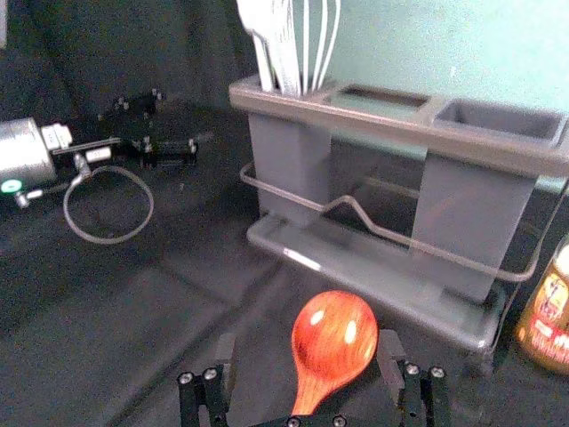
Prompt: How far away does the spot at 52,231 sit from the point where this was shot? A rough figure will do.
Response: around 16 inches

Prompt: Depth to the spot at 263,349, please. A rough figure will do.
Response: around 11 inches

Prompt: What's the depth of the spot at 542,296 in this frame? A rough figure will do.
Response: around 9 inches

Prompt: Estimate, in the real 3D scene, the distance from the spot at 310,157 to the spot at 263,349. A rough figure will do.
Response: around 6 inches

